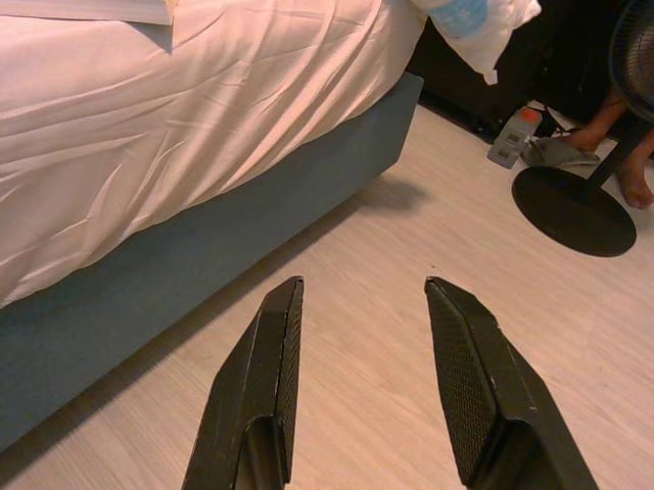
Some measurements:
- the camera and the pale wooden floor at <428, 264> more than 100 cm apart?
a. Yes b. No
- b. No
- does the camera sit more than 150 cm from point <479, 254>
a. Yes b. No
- b. No
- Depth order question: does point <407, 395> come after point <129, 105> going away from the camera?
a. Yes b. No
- a. Yes
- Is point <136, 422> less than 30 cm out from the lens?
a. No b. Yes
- a. No
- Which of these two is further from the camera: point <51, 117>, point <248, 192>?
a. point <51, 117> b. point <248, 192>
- b. point <248, 192>
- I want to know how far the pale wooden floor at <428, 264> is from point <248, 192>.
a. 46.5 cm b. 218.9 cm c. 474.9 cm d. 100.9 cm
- a. 46.5 cm
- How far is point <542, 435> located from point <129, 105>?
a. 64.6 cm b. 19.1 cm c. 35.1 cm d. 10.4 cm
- c. 35.1 cm
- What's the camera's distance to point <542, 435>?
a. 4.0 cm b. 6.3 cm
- b. 6.3 cm
